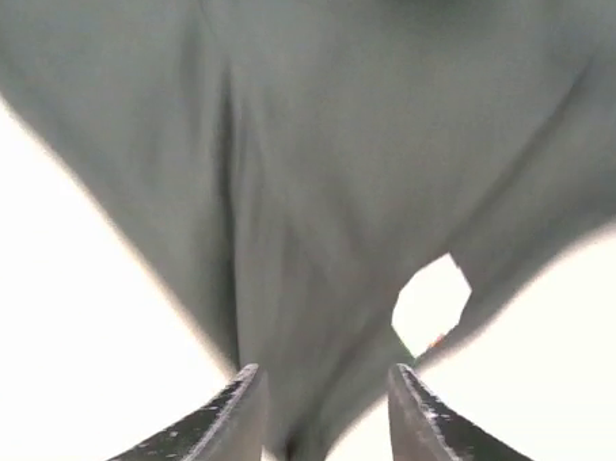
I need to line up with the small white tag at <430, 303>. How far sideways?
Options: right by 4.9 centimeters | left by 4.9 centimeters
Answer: right by 4.9 centimeters
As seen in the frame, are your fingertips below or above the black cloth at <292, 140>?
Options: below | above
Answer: below
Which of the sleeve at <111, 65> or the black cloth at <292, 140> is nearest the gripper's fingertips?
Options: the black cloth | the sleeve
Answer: the black cloth
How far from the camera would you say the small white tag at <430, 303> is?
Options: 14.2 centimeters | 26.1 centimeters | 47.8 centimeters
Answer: 26.1 centimeters
